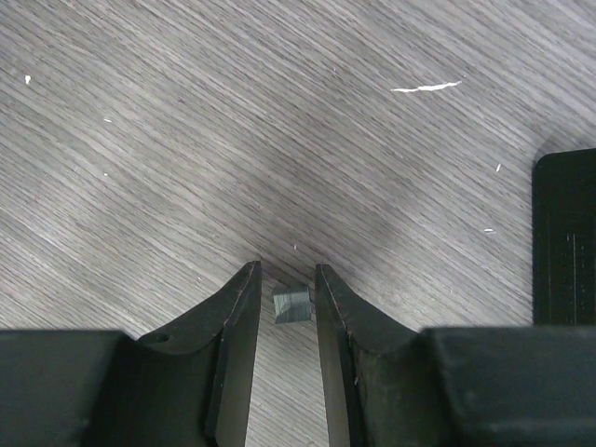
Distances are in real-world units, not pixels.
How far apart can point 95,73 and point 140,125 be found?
0.089 ft

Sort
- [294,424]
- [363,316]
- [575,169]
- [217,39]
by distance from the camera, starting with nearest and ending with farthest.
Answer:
[363,316], [575,169], [217,39], [294,424]

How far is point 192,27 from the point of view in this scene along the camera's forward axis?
14.1cm

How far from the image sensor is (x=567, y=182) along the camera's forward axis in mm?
124

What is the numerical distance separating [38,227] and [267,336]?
109 mm

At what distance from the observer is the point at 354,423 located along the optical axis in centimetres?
6.8

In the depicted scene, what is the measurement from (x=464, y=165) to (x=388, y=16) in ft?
0.21

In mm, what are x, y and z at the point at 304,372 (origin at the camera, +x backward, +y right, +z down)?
(-159, 5, 63)

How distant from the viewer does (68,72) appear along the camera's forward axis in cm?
14.6

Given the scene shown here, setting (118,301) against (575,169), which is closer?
(575,169)

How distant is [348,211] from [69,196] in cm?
11.7

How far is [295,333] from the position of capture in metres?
0.16

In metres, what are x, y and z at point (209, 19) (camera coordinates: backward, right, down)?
(-0.140, -0.032, -0.081)

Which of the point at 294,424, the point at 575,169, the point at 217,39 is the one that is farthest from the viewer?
the point at 294,424

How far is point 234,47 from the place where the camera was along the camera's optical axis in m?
0.14

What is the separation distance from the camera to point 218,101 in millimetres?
144

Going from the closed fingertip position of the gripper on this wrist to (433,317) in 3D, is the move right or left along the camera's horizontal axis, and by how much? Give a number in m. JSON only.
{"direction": "right", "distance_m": 0.061}

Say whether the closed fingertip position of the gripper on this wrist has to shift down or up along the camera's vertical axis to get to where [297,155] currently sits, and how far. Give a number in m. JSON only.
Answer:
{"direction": "up", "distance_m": 0.047}

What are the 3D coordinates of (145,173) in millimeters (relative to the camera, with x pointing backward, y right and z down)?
(-150, -61, -22)

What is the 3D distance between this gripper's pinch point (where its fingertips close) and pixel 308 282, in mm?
11

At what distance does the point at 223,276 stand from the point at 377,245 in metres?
0.07

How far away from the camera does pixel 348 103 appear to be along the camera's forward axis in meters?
0.14

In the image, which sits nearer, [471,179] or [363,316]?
[363,316]

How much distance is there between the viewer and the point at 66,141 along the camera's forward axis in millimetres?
150

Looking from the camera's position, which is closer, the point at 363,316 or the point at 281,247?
the point at 363,316

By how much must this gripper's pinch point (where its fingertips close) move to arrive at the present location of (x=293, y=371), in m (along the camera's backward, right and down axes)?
(-0.009, 0.003, 0.045)

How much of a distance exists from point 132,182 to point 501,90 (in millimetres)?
150
